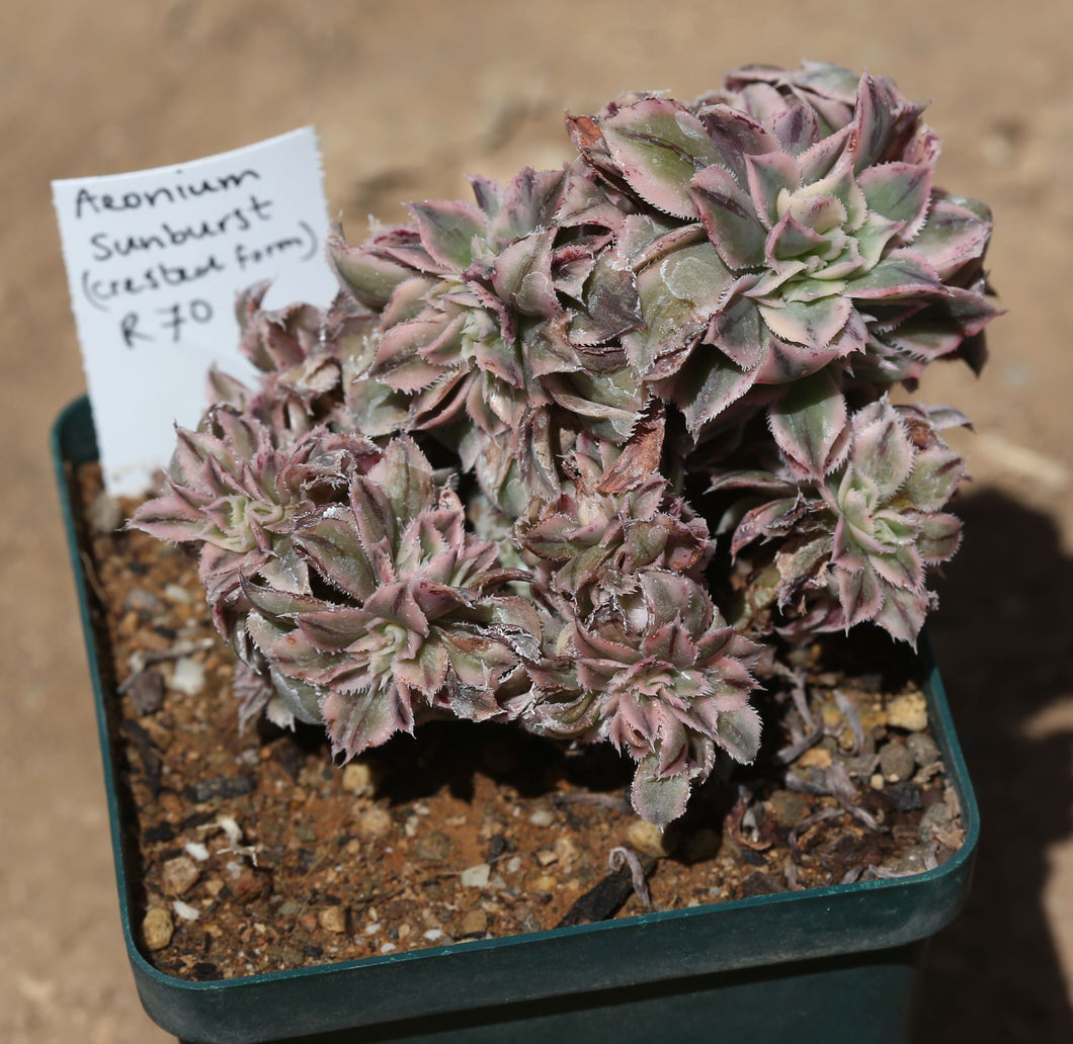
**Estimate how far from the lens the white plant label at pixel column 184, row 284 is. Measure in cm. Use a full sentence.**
The distance from the camera to the white plant label at pixel column 184, row 284 is 27.8 cm.

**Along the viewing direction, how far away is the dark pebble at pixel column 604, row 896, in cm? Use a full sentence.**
From the viewpoint of this photo, the dark pebble at pixel column 604, row 896 is 24.4 cm away.

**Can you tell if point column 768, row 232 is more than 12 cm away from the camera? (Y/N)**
Y

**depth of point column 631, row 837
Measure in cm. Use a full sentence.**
The estimated depth of point column 631, row 837 from the camera is 24.7 cm.

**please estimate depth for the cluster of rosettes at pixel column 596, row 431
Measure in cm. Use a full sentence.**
In camera coordinates, the cluster of rosettes at pixel column 596, row 431 has a depth of 22.9 cm.

